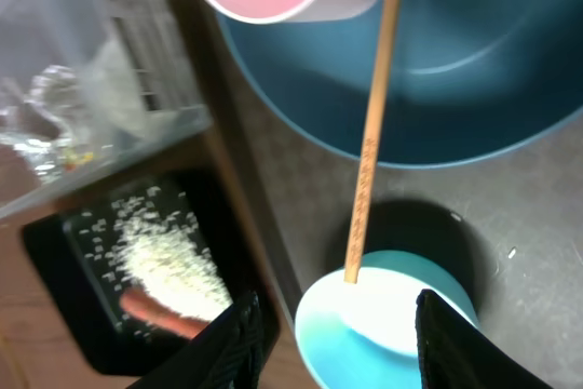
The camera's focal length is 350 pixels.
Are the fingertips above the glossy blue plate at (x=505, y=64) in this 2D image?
no

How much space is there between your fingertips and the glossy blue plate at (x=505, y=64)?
151 millimetres

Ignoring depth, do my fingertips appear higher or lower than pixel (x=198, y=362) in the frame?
higher

